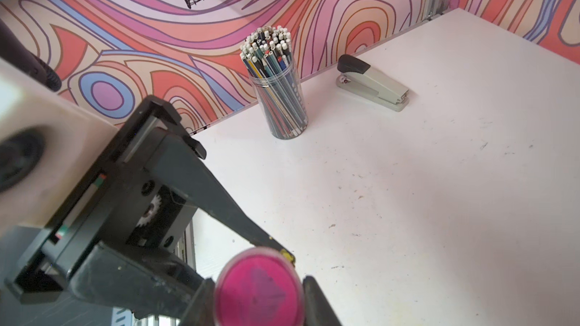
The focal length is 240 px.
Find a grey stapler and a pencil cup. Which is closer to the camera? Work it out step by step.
Grey stapler: at (360, 78), depth ≈ 47.9 cm
Pencil cup: at (278, 91), depth ≈ 41.9 cm
Comparison: 41.9 < 47.9
Answer: pencil cup
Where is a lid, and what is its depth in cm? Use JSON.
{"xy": [259, 296], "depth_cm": 8.4}
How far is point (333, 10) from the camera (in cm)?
56.4
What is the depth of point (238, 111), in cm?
67.2
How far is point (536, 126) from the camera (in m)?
0.364
